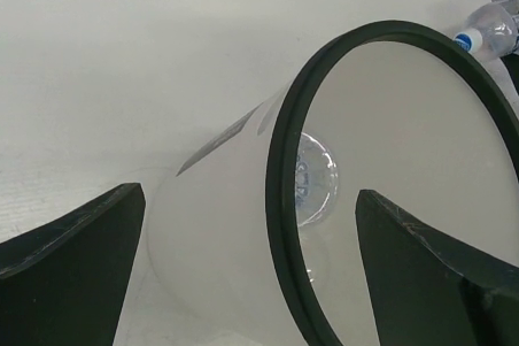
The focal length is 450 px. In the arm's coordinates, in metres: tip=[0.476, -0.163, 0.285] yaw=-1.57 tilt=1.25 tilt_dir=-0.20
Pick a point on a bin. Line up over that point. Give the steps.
Bin: pixel (219, 232)
Spot straight below the gripper: (92, 250)
Offset right in the picture ≈ 0.035 m
Offset up in the picture ≈ 0.000 m
Picture right, in the arm's axes = (cos(yaw), sin(yaw)) = (cos(-1.57), sin(-1.57)) = (0.001, -1.000)
Picture up, in the arm's axes = (-sin(yaw), cos(yaw)) = (1.000, 0.001)
Move = offset right × picture right + offset up × picture up = 0.035 × (0.001, -1.000) + 0.000 × (1.000, 0.001) = (0.000, -0.035) m
Target = tip + move = (0.476, -0.163) + (0.000, -0.035) = (0.476, -0.198) m
Distance to move = √(0.000² + (-0.035)²) = 0.035 m
Lined up before moving (within 0.02 m)? 0.035 ≥ 0.02, so no
